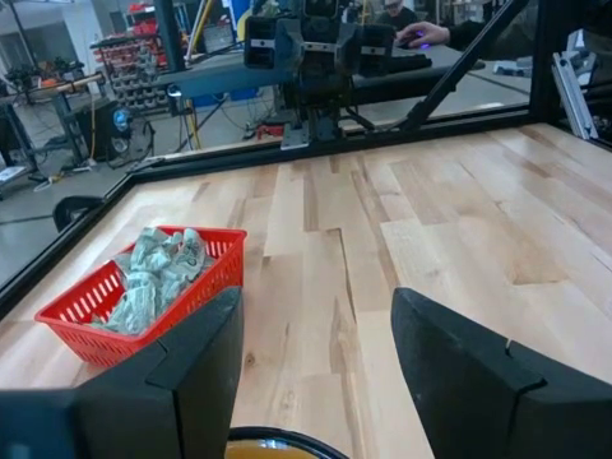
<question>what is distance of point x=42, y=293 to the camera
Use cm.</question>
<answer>roughly 44.6 cm</answer>
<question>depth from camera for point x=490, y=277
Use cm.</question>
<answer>roughly 37.7 cm</answer>
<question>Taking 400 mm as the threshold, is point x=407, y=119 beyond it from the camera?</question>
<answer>yes</answer>
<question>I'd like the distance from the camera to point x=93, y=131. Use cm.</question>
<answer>roughly 301.4 cm</answer>
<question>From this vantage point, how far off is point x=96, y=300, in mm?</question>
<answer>roughly 363 mm</answer>
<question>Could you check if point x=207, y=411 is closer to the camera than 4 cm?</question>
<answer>no</answer>
